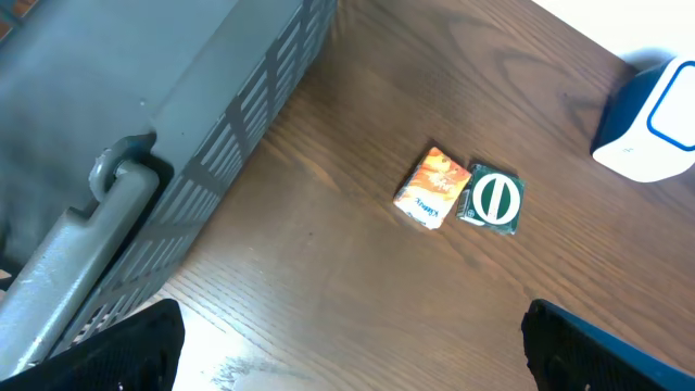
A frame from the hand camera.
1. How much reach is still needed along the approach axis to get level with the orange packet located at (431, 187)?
0.267 metres
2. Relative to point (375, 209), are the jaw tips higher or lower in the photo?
Lower
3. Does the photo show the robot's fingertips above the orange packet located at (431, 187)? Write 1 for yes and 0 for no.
0
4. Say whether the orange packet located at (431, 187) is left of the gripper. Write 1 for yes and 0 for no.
0
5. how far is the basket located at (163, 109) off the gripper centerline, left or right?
0.089 metres left
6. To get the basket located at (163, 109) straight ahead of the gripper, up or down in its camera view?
Up
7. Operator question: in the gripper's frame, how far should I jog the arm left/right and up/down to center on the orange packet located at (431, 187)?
0.085 metres right, then 0.082 metres down
